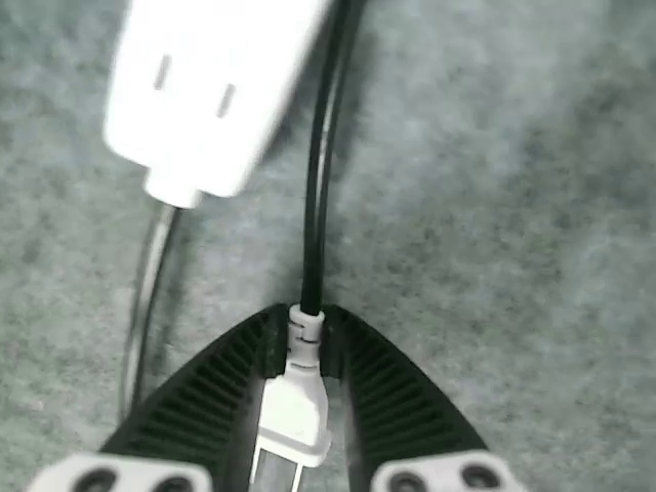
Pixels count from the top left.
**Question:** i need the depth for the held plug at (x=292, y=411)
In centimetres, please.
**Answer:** about 12.7 cm

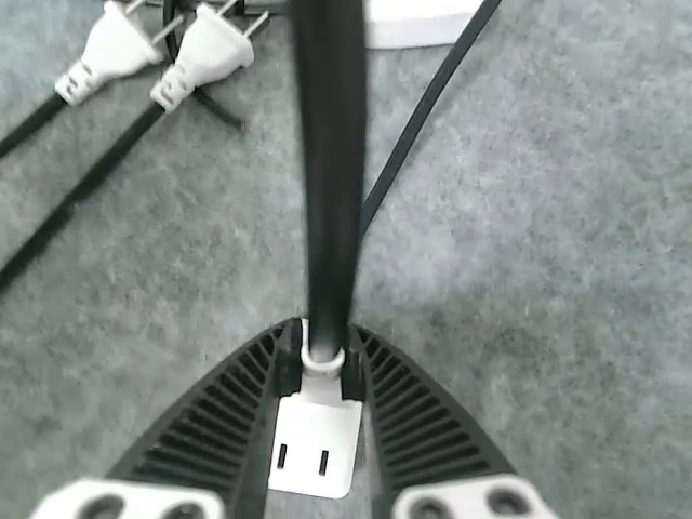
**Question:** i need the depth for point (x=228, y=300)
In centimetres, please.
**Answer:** about 17.2 cm

